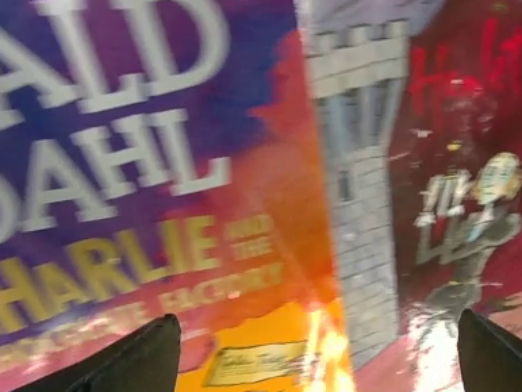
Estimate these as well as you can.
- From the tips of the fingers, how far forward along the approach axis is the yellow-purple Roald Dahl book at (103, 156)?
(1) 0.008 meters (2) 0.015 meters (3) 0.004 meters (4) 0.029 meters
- 4
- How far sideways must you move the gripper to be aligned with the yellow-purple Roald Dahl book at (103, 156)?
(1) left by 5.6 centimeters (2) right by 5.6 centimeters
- 1
